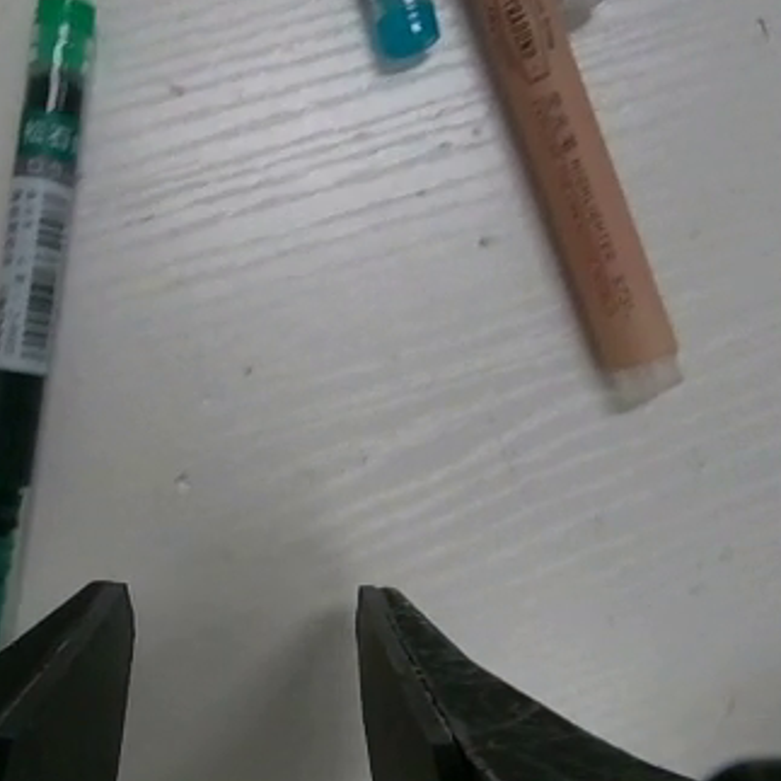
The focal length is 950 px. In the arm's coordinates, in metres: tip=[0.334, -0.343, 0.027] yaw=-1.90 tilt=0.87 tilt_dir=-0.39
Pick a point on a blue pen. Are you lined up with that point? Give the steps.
Blue pen: pixel (397, 22)
Spot straight below the gripper: (238, 596)
Offset right in the picture ≈ 0.025 m
Offset up in the picture ≈ 0.091 m
Picture right, in the arm's axes = (cos(yaw), sin(yaw)) = (cos(-1.90), sin(-1.90)) = (-0.323, -0.946)
Picture up, in the arm's axes = (-sin(yaw), cos(yaw)) = (0.946, -0.323)
Move = offset right * picture right + offset up * picture up = 0.025 * (-0.323, -0.946) + 0.091 * (0.946, -0.323) = (0.078, -0.053) m
Goal = tip + move = (0.334, -0.343) + (0.078, -0.053) = (0.412, -0.396) m
Distance to move = sqrt(0.078^2 + (-0.053)^2) = 0.094 m
Lined up (within 0.02 m)? 0.094 >= 0.02, so no
